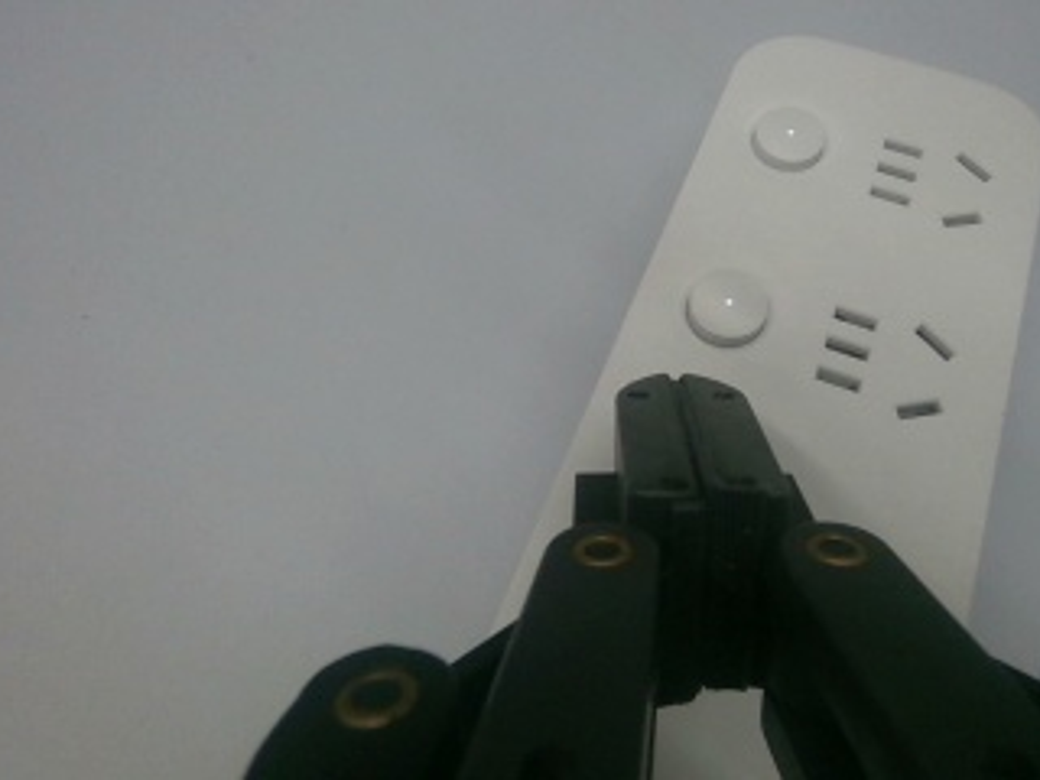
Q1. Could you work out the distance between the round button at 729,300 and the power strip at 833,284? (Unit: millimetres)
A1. 21 mm.

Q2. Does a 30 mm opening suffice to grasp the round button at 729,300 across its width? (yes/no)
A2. Yes.

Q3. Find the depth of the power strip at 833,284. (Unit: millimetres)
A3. 131 mm.

